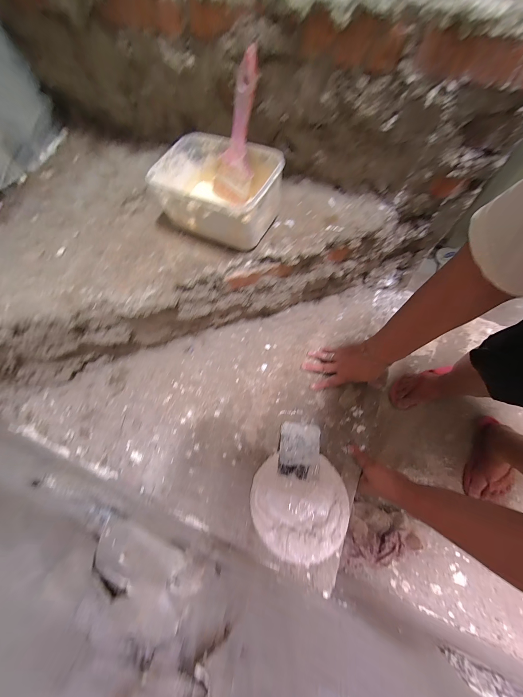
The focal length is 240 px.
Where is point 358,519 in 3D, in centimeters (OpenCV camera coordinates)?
(22.3, 39.4, 55.4)

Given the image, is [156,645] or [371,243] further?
[371,243]

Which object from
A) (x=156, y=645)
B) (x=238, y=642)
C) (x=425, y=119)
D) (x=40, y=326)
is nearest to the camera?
(x=156, y=645)

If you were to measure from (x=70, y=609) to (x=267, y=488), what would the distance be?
1.022 feet

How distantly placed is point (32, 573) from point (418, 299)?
537 mm

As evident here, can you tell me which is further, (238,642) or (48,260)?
(48,260)

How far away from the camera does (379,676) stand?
26.1 centimetres

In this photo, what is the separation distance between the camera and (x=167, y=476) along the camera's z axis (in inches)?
18.19

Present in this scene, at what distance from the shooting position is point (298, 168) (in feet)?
1.444

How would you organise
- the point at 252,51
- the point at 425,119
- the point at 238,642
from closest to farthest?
the point at 238,642 < the point at 252,51 < the point at 425,119

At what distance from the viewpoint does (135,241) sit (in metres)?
0.433

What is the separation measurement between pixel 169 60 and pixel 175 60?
0.011 m

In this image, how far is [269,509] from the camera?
0.436m

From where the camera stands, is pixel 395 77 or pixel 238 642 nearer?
pixel 238 642

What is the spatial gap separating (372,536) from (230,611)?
42.8 cm

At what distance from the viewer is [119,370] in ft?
1.720

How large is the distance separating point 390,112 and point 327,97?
0.089 meters

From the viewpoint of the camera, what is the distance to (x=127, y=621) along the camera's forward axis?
0.202 m

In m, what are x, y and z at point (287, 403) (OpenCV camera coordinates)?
(0.056, 0.119, 0.523)

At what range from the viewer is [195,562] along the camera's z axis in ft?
1.015

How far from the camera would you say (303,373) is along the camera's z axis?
542 millimetres

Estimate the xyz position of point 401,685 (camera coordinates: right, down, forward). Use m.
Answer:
(0.153, 0.369, 0.263)

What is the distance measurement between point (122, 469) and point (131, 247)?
0.417m
